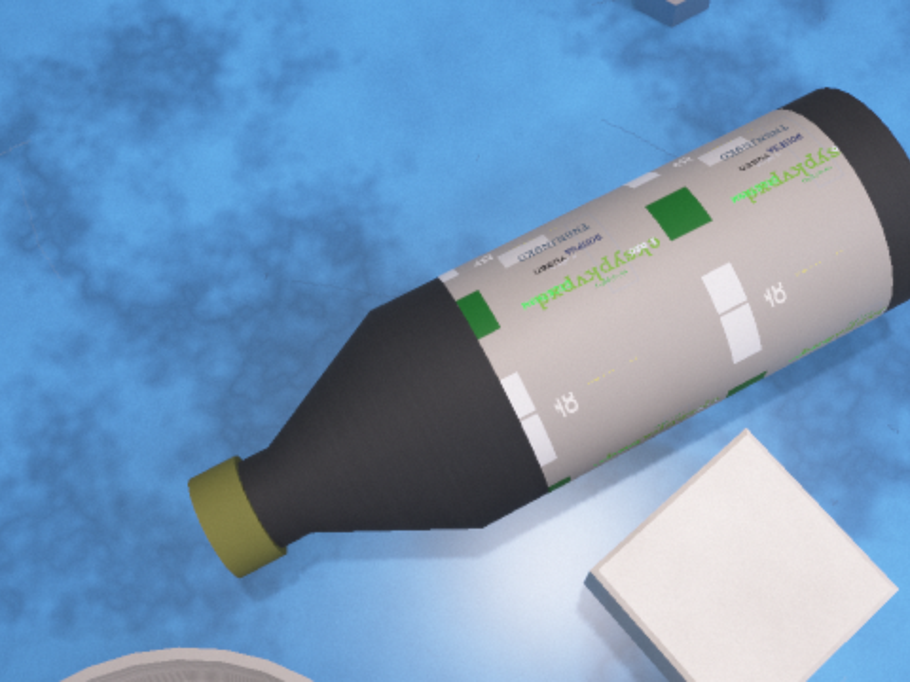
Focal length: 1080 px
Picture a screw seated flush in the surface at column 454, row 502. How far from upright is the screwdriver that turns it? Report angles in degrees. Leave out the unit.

62

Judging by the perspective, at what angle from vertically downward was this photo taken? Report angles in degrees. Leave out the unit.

17

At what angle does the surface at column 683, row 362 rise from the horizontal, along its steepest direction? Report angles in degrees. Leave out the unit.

45

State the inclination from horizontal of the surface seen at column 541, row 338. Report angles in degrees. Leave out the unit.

6

